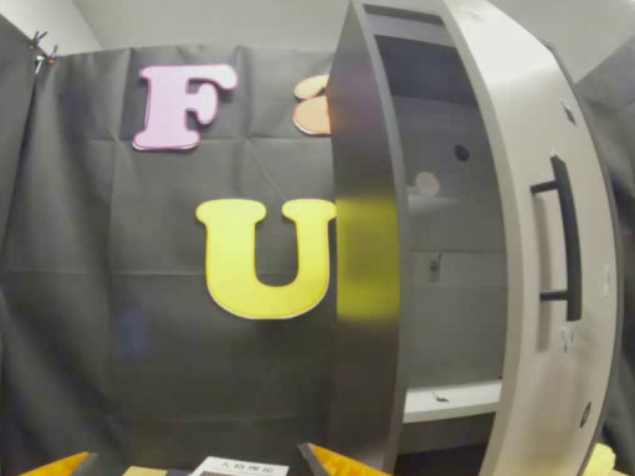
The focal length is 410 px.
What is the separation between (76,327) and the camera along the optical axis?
0.817 meters

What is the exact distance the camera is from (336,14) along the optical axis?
2.384 m

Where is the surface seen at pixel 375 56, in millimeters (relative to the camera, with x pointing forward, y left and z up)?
(528, -104, 297)

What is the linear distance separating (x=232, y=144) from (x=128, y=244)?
1.400 ft

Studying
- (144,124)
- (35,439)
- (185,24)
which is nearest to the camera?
(35,439)

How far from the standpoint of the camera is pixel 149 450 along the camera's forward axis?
80.4 centimetres

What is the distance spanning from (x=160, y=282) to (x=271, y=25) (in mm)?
2443

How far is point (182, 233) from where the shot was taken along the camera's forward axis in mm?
956

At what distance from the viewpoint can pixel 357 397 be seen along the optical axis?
1.907 feet

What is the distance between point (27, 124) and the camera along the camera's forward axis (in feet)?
2.918

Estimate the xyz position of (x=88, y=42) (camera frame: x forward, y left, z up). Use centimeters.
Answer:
(210.6, 143.6, 159.9)

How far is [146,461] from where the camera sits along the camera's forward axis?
0.795m

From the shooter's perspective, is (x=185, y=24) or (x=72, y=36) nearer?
(x=72, y=36)

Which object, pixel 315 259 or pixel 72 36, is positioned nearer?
pixel 315 259

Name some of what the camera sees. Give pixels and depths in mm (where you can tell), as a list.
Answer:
- dark cabinet (363, 239): 628 mm
- white shelf (451, 399): 495 mm
- black handle (571, 239)

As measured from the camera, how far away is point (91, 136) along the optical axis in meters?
0.952

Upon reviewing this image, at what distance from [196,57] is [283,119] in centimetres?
38.7

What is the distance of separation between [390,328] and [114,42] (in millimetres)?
3090
